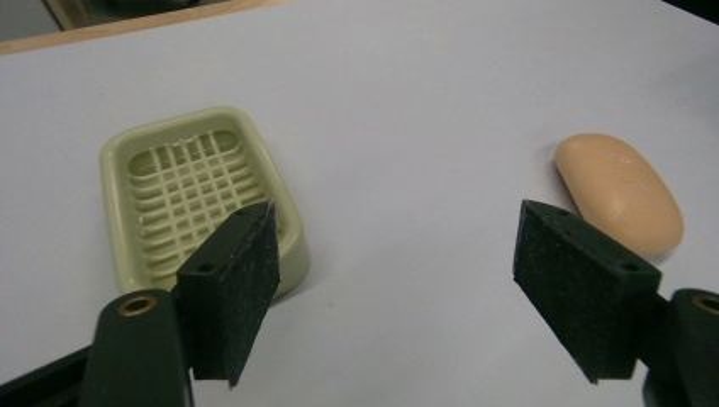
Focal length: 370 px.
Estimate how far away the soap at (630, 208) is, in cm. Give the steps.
Real size ≈ 8.9 cm
Edge pixels: (575, 135), (664, 253)
Apparent size = √((664 - 575)² + (253 - 135)²) = 148 px
Depth = focal length · real size / apparent size = 370 · 8.9 / 148 = 22.2 cm
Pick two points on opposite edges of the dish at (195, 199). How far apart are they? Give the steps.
Real size ≈ 8.8 cm
Edge pixels: (109, 222), (290, 196)
Apparent size = √((290 - 109)² + (222 - 196)²) = 183 px
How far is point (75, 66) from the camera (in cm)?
30.6
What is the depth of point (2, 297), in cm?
18.3
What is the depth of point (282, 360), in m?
0.171
